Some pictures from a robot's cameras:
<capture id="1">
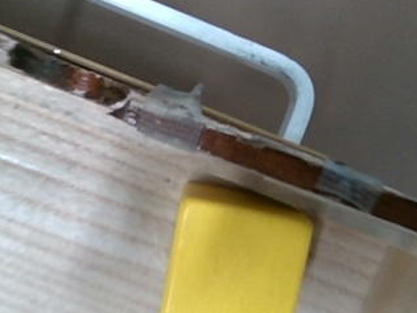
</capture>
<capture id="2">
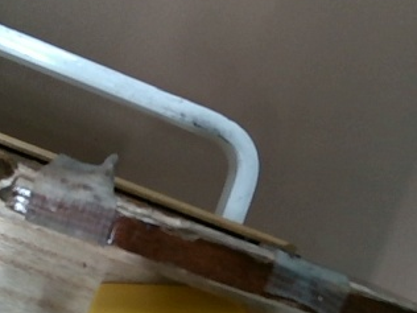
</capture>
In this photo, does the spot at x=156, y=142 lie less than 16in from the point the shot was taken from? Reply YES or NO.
YES
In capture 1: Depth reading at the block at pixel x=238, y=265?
Looking through the camera, the block at pixel x=238, y=265 is about 7.6in away.
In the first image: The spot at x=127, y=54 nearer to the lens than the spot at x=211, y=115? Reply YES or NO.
NO
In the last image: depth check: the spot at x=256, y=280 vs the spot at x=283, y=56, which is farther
Between the spot at x=256, y=280 and the spot at x=283, y=56, the object deeper in the scene is the spot at x=283, y=56.
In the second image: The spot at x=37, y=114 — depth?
The z-distance from the camera to the spot at x=37, y=114 is 11.2in.
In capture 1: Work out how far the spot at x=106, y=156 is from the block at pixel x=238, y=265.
Measured point to point, the spot at x=106, y=156 and the block at pixel x=238, y=265 are 3.2in apart.
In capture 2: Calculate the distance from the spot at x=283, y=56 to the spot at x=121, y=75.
The real-world distance between the spot at x=283, y=56 and the spot at x=121, y=75 is approximately 6.6in.
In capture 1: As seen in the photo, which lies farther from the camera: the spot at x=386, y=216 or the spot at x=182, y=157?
When the spot at x=386, y=216 and the spot at x=182, y=157 are compared by camera distance, the farther is the spot at x=182, y=157.
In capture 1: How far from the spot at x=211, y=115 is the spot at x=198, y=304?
Measured point to point, the spot at x=198, y=304 and the spot at x=211, y=115 are 2.9in apart.
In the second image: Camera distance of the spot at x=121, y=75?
The estimated depth of the spot at x=121, y=75 from the camera is 6.1in.
